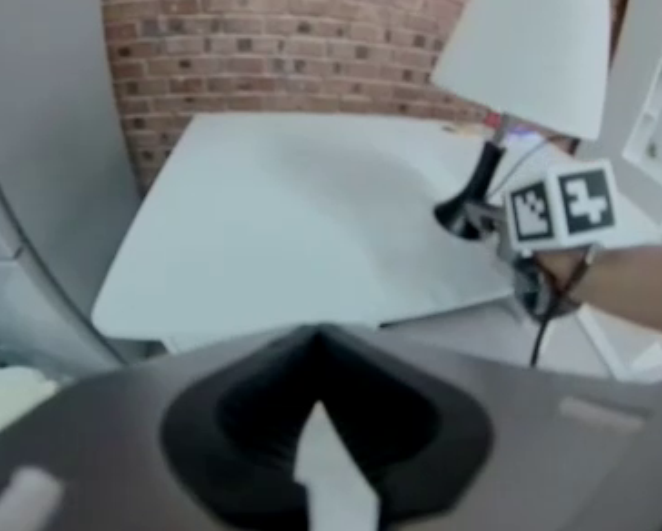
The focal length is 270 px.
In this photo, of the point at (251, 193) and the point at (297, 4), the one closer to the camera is the point at (251, 193).
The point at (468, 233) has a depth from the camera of 0.392 m.
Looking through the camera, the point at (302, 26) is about 0.574 m away.
